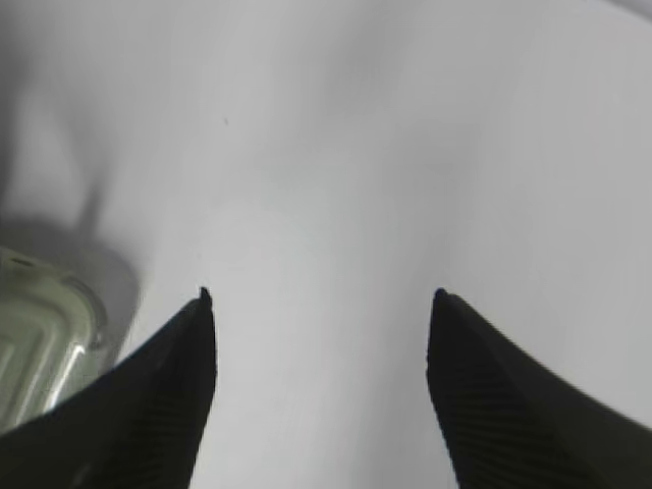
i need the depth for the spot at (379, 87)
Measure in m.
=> roughly 0.346 meters
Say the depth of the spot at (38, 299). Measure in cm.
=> roughly 26.5 centimeters
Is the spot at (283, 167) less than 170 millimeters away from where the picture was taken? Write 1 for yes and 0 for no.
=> 0
